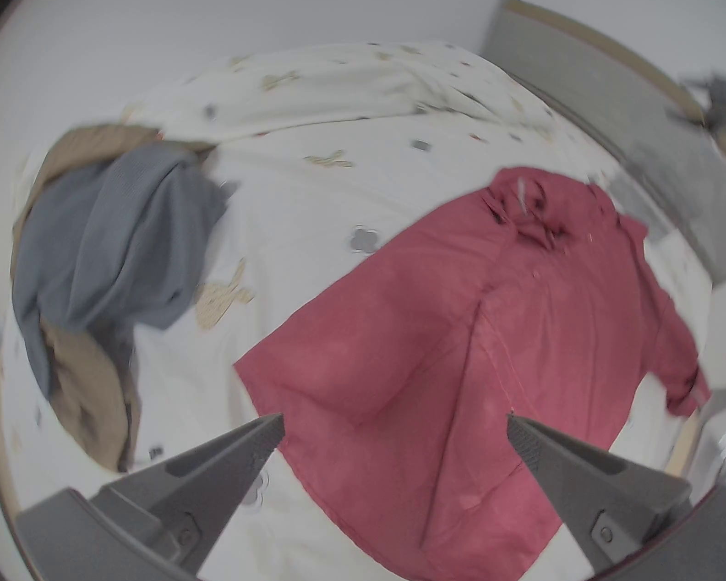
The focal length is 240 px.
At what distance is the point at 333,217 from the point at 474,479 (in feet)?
1.042

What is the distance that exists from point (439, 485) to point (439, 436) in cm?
4.2

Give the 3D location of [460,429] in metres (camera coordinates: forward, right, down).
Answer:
(0.176, 0.083, 0.121)

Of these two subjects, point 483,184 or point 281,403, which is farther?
point 483,184

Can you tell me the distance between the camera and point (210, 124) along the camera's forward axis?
406mm

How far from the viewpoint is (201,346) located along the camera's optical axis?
21.8 centimetres

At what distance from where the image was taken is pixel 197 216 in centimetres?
23.7

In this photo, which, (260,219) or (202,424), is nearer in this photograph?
(202,424)

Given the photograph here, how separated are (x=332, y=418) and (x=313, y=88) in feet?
1.847

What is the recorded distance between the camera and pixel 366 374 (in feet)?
0.664

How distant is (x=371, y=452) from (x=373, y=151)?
0.420 meters

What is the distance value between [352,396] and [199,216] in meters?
0.253

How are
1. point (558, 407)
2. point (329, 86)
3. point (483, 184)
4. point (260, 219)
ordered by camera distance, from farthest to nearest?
1. point (329, 86)
2. point (483, 184)
3. point (260, 219)
4. point (558, 407)

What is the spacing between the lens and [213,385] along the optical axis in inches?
7.76

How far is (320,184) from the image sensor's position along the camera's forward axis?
12.78 inches

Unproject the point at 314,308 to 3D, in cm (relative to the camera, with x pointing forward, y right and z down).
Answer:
(23.0, -4.7, 1.7)

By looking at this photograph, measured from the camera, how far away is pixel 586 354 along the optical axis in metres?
0.197

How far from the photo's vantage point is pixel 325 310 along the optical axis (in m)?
0.230

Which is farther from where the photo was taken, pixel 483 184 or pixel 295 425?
pixel 483 184

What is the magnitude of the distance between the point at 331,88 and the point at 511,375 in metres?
0.579

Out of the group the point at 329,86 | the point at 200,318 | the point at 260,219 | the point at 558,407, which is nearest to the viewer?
the point at 558,407

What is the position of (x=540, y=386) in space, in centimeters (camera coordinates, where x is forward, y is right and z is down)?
(18.7, 17.7, 9.6)

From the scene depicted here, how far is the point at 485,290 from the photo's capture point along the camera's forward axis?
0.242 meters
